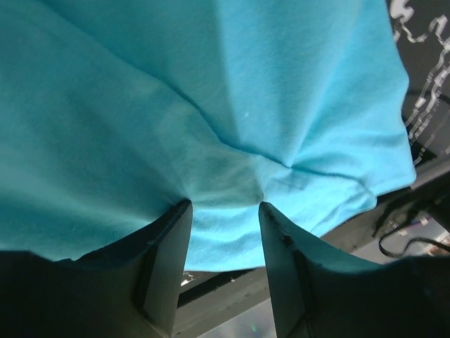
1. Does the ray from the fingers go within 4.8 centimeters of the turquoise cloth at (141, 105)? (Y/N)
N.
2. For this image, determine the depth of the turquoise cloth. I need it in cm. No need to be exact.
About 10 centimeters.
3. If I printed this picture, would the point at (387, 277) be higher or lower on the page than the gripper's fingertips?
Lower.
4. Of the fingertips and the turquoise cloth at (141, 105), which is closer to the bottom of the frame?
The fingertips.
